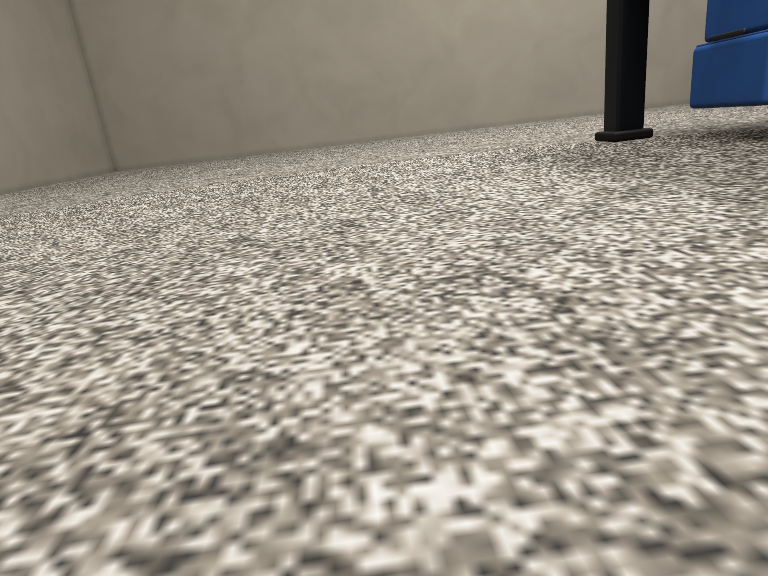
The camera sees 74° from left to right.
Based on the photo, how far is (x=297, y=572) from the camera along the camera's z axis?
17.3cm

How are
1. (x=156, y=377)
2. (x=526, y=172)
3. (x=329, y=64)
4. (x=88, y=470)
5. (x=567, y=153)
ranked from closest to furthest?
(x=88, y=470)
(x=156, y=377)
(x=526, y=172)
(x=567, y=153)
(x=329, y=64)

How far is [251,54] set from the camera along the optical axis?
3.74m

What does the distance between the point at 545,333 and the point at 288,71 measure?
12.865 ft

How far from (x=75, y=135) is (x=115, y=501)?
3.90 meters

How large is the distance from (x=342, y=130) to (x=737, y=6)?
2.55 meters

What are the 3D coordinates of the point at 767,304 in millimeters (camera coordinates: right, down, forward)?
(252, 11, 334)

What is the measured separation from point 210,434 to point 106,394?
10.2 centimetres

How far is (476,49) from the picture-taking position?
385.6 centimetres

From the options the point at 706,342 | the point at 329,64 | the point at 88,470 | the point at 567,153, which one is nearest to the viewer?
the point at 88,470

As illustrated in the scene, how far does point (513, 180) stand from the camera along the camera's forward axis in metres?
1.02

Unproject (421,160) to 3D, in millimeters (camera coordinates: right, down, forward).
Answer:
(128, -434, 1728)

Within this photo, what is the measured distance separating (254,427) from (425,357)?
0.364 feet

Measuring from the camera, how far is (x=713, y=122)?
6.199ft

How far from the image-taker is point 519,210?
0.72 metres

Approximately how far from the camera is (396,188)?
3.617 feet

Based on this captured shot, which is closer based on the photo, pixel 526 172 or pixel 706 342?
pixel 706 342

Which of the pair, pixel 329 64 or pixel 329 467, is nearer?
pixel 329 467

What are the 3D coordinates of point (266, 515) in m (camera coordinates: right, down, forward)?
(-0.046, 0.090, 0.200)

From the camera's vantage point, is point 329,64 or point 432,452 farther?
point 329,64

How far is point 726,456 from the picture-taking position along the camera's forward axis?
0.667 ft

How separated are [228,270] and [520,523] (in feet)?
1.54

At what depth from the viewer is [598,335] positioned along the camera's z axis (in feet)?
1.04
